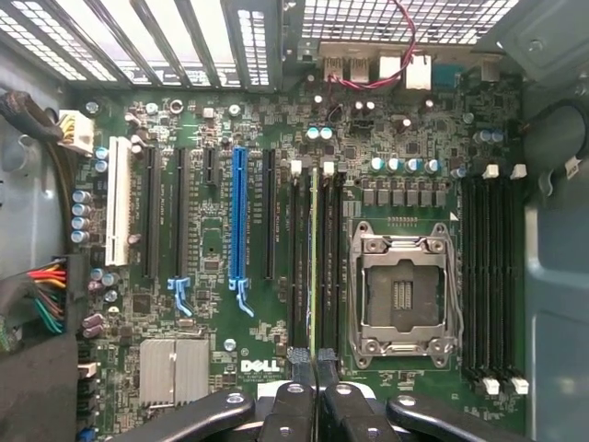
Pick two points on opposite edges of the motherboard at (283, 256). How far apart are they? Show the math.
Physical size ≈ 30.4 cm
Opposite edges: (90, 259), (520, 253)
Apparent size = √((520 − 90)² + (259 − 253)²) = 430 px
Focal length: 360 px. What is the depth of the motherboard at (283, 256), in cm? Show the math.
Depth = focal length × physical size / apparent size = 360 × 30.4 / 430 = 25.5 cm
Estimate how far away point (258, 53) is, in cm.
20.5
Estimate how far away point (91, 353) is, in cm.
24.2
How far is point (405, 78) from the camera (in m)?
0.23
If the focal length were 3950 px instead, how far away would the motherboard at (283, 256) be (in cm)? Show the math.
Depth = focal length × physical size / apparent size = 3950 × 30.4 / 430 = 279.3 cm
